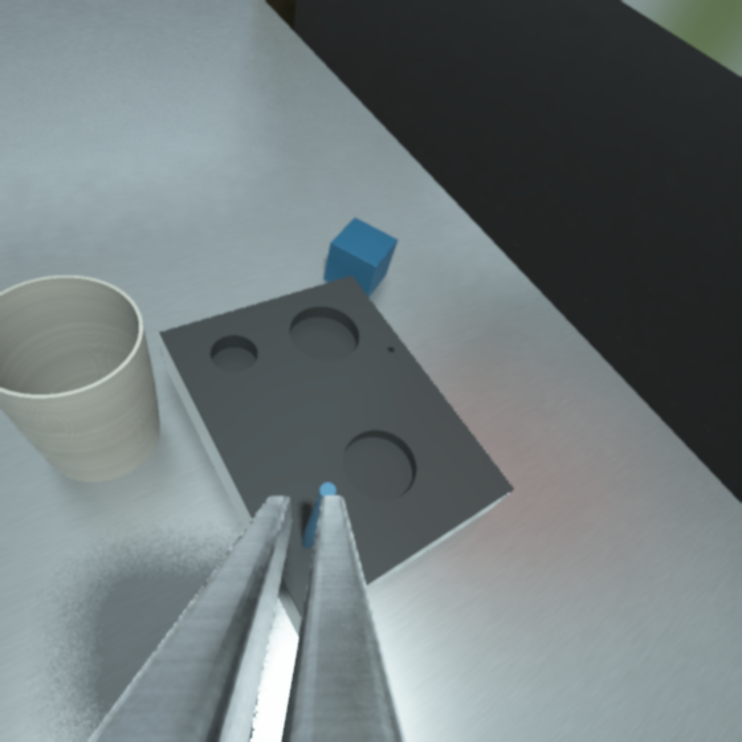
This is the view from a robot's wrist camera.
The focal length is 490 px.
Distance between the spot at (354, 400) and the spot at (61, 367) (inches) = 6.5
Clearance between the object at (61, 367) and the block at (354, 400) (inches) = 0.6
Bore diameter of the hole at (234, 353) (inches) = 1.1
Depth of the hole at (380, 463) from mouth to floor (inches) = 0.4
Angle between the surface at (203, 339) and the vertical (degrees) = 90
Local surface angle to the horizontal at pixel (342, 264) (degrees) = 90
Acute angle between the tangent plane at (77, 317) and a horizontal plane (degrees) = 89
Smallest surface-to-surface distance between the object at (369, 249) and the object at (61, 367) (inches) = 6.4
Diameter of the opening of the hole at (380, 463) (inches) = 1.7
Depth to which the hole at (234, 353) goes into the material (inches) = 0.5
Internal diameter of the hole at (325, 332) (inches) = 1.8
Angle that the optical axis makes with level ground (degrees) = 53
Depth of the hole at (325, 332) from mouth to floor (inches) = 0.4
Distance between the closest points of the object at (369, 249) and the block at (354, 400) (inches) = 0.7
